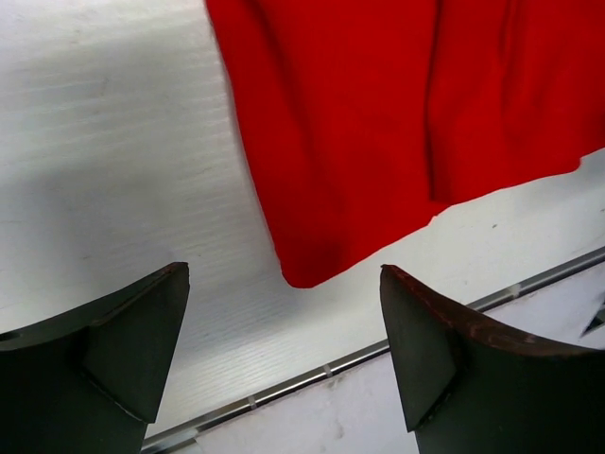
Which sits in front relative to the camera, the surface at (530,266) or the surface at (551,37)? the surface at (551,37)
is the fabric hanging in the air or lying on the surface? lying on the surface
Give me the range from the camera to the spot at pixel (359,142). 6.2 in
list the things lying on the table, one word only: cloth
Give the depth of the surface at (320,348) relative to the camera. 9.2 in
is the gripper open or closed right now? The gripper is open, with a gap between its two fingers.
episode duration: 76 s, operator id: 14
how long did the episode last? 76 s
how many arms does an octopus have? An octopus has eight arms.
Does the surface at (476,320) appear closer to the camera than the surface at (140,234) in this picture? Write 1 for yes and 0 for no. 1
